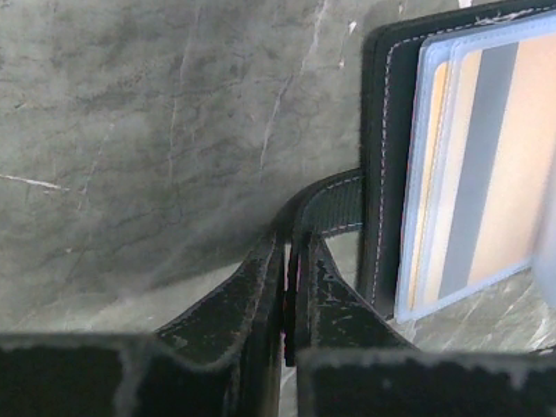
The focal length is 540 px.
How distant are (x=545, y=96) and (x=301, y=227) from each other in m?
0.080

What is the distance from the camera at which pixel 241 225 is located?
14.6 centimetres

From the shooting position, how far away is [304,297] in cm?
9.8

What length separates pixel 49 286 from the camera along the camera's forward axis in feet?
0.438

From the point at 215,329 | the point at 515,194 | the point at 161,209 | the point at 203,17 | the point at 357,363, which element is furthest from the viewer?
the point at 515,194

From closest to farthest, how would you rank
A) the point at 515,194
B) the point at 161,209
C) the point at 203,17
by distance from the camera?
the point at 203,17, the point at 161,209, the point at 515,194

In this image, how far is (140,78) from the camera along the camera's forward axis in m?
0.114

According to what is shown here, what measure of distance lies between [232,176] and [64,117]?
41mm

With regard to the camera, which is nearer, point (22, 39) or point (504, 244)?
point (22, 39)

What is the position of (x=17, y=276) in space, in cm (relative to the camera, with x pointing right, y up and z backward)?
(-5.9, -1.5, -12.9)

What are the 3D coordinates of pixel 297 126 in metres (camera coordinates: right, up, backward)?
(0.005, 0.021, -0.135)

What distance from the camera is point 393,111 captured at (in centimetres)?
13.3

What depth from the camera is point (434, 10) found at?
0.131 m

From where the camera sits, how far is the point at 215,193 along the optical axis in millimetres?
137

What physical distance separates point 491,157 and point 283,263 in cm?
7.3

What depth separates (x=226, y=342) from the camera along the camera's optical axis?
7.8 cm

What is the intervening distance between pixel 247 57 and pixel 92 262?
6.1 centimetres

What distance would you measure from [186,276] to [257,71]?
59 millimetres

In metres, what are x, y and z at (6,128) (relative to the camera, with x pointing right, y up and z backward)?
(-0.053, 0.016, -0.109)

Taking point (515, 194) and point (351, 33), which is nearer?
point (351, 33)

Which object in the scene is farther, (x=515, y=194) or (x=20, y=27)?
(x=515, y=194)

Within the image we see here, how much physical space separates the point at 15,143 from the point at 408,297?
0.120m

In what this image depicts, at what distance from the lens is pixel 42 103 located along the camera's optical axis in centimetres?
10.9
